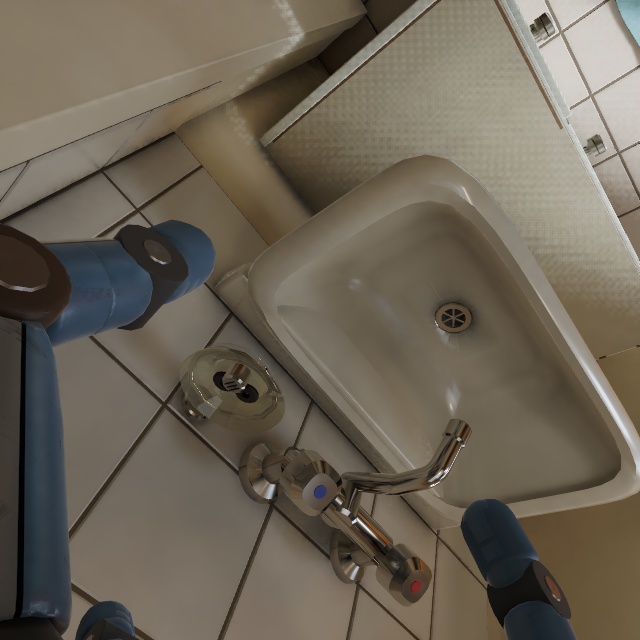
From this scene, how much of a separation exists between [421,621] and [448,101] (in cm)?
71.6

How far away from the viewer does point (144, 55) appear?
38.2cm

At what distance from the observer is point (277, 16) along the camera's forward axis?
646 mm

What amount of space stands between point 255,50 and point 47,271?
0.563m

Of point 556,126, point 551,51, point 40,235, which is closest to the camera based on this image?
point 40,235

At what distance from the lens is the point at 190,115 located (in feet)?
2.115

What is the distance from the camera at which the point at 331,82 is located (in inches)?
27.69

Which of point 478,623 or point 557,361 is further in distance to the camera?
point 478,623

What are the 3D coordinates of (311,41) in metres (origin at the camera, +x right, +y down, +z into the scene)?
(-0.015, -0.496, 0.834)

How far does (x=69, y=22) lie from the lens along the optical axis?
0.330 meters

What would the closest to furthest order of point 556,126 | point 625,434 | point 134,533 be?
1. point 134,533
2. point 625,434
3. point 556,126

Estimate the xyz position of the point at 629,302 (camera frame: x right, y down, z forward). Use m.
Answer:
(0.515, -0.029, 0.779)

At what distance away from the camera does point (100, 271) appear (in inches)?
3.80

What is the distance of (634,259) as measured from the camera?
738 millimetres

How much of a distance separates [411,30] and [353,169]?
0.689ft

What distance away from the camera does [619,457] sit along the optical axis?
552mm

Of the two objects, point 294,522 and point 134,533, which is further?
point 294,522

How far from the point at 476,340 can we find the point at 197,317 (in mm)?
390

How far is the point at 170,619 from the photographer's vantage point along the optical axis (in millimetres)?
373

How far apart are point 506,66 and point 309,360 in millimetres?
479

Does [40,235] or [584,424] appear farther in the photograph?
[584,424]

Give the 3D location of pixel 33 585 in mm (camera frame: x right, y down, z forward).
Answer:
(-31, 29, 51)

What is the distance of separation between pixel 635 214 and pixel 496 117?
782mm
